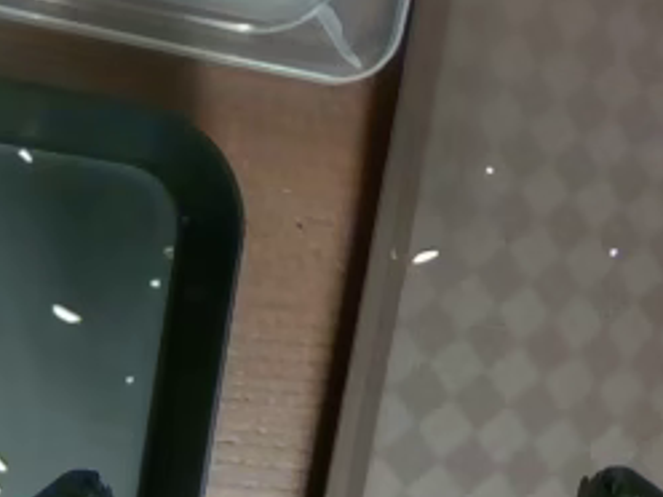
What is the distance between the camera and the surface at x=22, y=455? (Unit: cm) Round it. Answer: around 21 cm
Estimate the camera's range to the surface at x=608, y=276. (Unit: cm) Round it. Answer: around 25 cm
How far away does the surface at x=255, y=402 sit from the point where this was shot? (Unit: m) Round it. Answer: around 0.23 m
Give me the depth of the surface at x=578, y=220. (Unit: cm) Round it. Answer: around 25 cm
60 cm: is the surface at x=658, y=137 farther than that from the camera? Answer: no
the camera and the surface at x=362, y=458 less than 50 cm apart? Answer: yes
